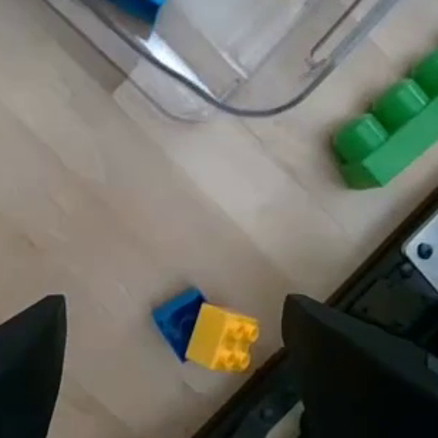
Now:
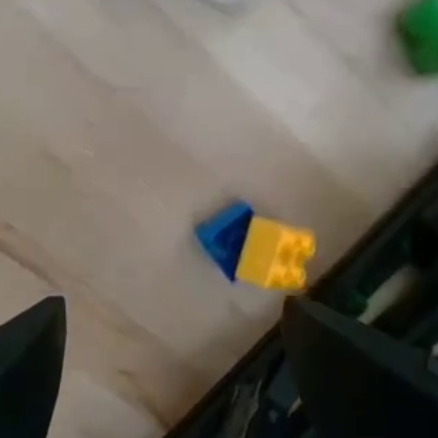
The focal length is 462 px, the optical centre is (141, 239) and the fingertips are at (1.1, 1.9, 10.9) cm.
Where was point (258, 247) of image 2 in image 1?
[206, 331]
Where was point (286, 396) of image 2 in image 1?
out of view
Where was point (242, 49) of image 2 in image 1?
[197, 155]
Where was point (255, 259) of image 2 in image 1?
[203, 342]
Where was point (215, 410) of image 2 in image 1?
out of view
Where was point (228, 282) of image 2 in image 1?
[179, 362]
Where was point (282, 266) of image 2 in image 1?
[227, 350]
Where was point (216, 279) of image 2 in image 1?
[169, 359]
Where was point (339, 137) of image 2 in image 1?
[282, 235]
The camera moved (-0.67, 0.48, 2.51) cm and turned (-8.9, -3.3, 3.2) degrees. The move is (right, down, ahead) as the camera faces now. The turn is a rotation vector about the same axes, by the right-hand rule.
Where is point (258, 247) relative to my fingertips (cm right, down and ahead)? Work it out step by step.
Same point in image 1: (206, 331)
Lens distortion: small
Corrected for the turn = (206, 331) rotated by (8.9, 3.3, -3.2) degrees = (235, 254)
Shift in x = 235 − 258 = -23 px
Pixels from centre = 235 − 141 = 94 px
Depth = (focal length × move right − pixels from centre × move ahead) / shift = (462 × (-0.67) − 94 × 2.51) / (-23) = (-309.54 − 235.94) / (-23) = -545.48 / (-23) = 23.7 cm
Right of the camera = (x − centre x) × depth / focal length = (258 − 141) × 23.7 / 462 = 6.0 cm
Down from the camera = (y − centre y) × depth / focal length = (247 − 239) × 23.7 / 462 = 0.4 cm
From the fingertips = (right, down, depth) − fingertips = (6.0, 0.4, 23.7) − (1.1, 1.9, 10.9) = (4.9, -1.5, 12.8) cm
Between the fingers? no
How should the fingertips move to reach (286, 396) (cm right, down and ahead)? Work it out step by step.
Same point in image 1: out of view, so can't triangulate
Depth ≈ 25.5 cm
Right of the camera = (x − centre x) × depth / focal length = (286 − 141) × 25.5 / 462 = 8.0 cm
Down from the camera = (y − centre y) × depth / focal length = (396 − 239) × 25.5 / 462 = 8.7 cm
From the fingertips = (right, down, depth) − fingertips = (8.0, 8.7, 25.5) − (1.1, 1.9, 10.9) = (6.9, 6.8, 14.6) cm
Between the fingers? no
